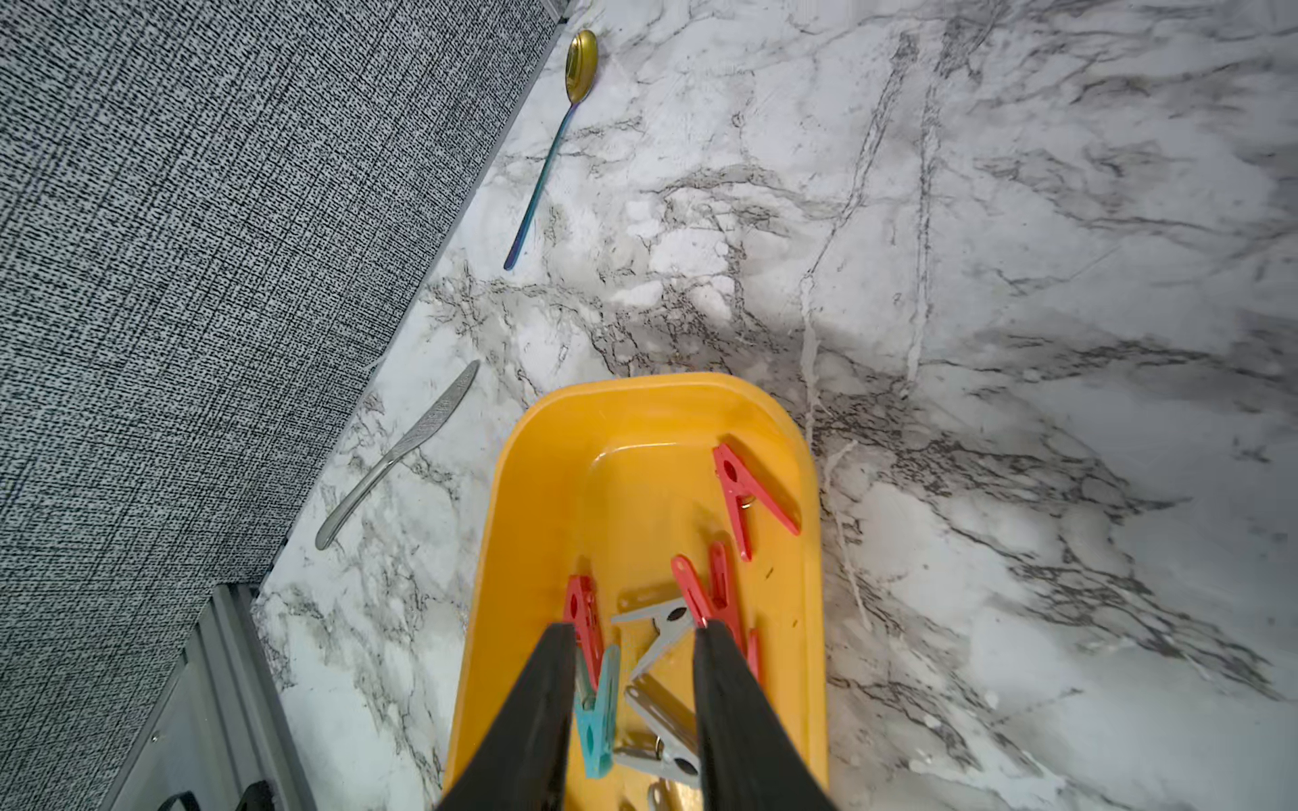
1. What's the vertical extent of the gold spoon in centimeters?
2.3 cm
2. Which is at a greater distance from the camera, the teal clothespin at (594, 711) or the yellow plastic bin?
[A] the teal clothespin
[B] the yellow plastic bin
[B]
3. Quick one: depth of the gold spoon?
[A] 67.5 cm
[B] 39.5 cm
[B]
